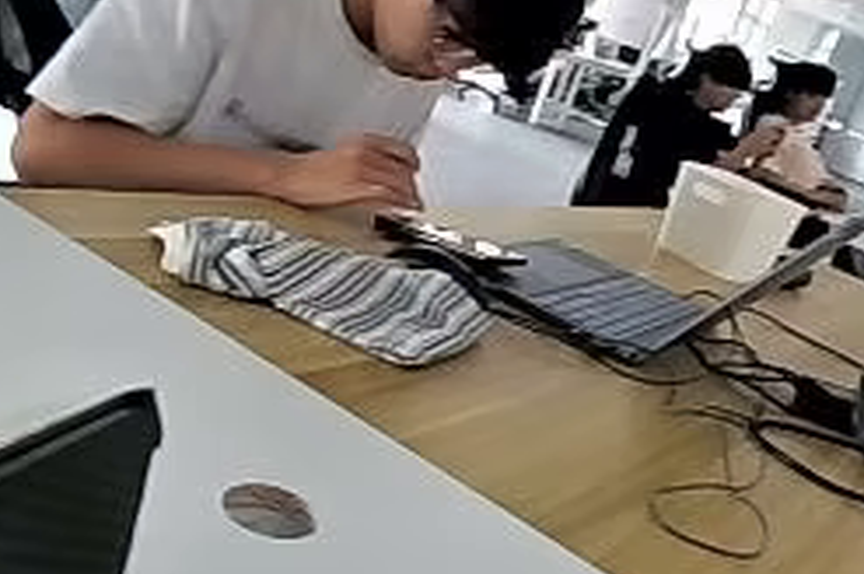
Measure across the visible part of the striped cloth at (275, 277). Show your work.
Real size ≈ 23.6 cm
Edge pixels: (162, 246), (479, 334)
Size in pixels = sqrt((479 - 162)^2 + (334 - 246)^2) = 329 px
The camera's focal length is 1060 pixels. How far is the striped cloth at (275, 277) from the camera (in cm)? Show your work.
Depth = focal length * real size / size in pixels = 1060 * 23.6 / 329 = 76.0 cm
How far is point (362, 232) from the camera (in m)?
0.980
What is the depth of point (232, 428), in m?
0.546
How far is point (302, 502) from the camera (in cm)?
50.3
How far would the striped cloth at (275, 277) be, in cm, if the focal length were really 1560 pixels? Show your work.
Depth = focal length * real size / size in pixels = 1560 * 23.6 / 329 = 111.9 cm
